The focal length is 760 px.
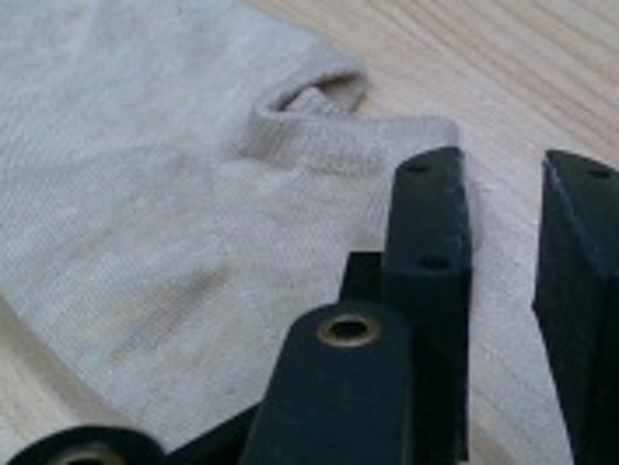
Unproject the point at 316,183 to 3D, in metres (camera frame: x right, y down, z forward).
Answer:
(0.002, -0.010, 0.156)

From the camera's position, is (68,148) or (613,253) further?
(68,148)

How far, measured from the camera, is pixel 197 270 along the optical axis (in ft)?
0.490

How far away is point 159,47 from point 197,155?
0.036 m

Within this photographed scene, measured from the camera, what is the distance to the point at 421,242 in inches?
3.16

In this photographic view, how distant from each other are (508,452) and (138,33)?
12.8 cm

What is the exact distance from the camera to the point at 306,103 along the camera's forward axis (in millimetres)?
164

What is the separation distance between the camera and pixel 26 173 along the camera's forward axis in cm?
16.6

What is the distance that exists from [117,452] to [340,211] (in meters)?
0.091

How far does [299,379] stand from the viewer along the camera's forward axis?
6.7 cm

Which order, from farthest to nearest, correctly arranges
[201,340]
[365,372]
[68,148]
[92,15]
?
[92,15] > [68,148] > [201,340] > [365,372]

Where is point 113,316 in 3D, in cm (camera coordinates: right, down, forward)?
(-3.5, 1.5, 14.7)

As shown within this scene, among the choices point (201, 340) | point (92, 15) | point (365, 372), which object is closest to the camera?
point (365, 372)

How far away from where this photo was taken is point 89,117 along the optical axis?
171mm

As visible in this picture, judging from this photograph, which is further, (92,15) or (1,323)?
(92,15)

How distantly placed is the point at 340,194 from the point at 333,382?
0.090 m

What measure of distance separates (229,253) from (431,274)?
8.1cm

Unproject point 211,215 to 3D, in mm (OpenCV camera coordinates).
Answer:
(-18, -4, 156)

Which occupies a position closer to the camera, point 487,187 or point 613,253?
point 613,253

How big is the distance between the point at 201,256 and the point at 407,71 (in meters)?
0.063

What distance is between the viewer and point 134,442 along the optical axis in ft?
0.218

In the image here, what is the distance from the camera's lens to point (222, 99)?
0.171 metres

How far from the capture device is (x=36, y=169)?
0.165m
